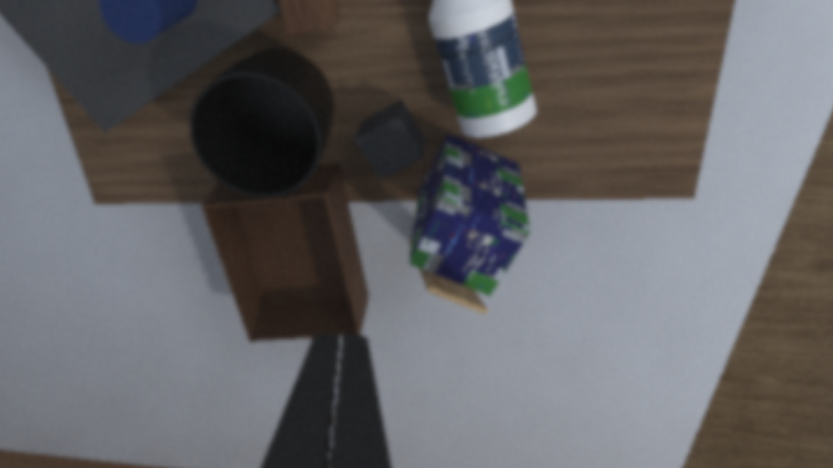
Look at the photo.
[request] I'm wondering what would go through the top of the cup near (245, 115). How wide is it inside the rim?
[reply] 4 inches.
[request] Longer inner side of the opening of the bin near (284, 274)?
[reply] 6 inches.
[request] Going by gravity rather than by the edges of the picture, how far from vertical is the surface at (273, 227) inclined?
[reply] 90 degrees.
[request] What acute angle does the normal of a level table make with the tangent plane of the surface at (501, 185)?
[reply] 0 degrees.
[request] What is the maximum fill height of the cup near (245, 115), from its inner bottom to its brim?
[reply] 3 inches.
